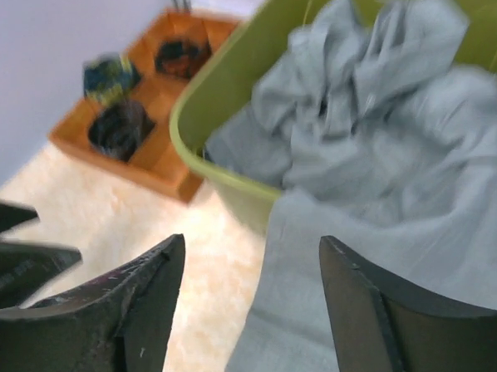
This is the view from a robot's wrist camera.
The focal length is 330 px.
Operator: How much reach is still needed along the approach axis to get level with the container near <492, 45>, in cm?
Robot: 30.1 cm.
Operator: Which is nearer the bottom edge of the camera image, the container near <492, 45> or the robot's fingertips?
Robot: The robot's fingertips.
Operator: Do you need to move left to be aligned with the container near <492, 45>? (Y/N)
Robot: N.
